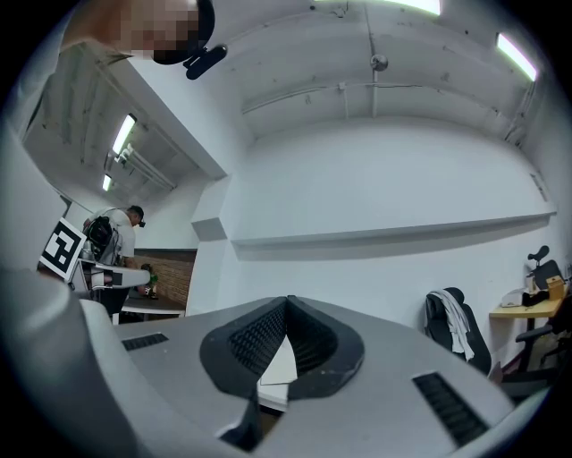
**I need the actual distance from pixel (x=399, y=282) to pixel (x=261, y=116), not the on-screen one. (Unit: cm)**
234.6 centimeters

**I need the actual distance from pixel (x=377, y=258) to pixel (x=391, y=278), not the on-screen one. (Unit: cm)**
16.8 centimeters

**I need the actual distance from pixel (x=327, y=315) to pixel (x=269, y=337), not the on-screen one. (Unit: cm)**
4.5 centimeters

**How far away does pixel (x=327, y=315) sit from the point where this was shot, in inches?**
2.9 inches

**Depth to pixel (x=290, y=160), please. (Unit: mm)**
1327 millimeters

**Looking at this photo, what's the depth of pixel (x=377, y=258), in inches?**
32.9 inches

